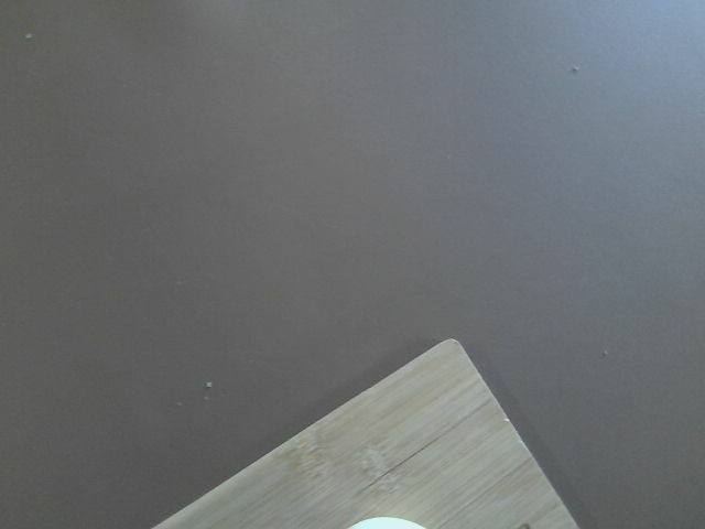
farther one between the surface at (687,111) and the surface at (618,377): the surface at (687,111)
depth of the surface at (492,101): 301mm
camera range gap the surface at (598,422) over the surface at (123,486): 36mm
estimated 3D distance, the surface at (598,422) to the surface at (687,111): 204mm
the surface at (517,147) distance to camera: 295mm
lens-to-surface at (423,105) distance: 295mm
Euclidean distance the surface at (123,486) to the surface at (492,101): 277mm
